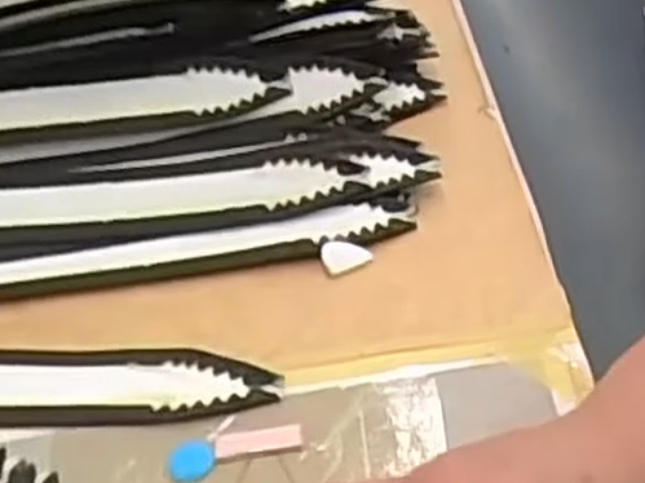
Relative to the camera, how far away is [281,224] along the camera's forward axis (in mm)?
446

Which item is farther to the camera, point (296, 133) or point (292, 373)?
point (296, 133)

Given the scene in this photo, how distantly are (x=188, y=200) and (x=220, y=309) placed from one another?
0.192 ft

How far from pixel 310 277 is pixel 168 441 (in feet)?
0.30

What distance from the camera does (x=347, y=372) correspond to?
0.39 metres

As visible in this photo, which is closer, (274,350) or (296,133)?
(274,350)

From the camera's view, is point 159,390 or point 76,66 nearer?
point 159,390

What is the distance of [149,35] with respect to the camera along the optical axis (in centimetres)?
48.8

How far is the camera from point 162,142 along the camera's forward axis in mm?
486

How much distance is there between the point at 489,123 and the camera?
513 millimetres

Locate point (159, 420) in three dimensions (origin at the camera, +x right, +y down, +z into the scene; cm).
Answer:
(-5.7, 6.4, 38.1)

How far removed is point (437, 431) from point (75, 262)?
176mm

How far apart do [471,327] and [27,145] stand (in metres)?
0.22

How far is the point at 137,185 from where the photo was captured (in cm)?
46.8

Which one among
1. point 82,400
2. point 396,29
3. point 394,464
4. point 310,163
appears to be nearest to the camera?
point 394,464

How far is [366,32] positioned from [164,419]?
8.80 inches

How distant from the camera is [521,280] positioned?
1.369ft

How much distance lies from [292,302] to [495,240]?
9.3 centimetres

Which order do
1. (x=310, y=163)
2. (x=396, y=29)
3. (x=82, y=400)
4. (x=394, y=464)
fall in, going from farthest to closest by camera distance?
1. (x=396, y=29)
2. (x=310, y=163)
3. (x=82, y=400)
4. (x=394, y=464)

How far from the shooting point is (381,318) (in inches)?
16.11

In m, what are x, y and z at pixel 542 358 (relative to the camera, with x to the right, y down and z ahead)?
(0.084, 0.045, 0.384)

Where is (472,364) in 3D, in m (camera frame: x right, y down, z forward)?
(0.057, 0.047, 0.386)

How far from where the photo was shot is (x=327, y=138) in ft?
1.55
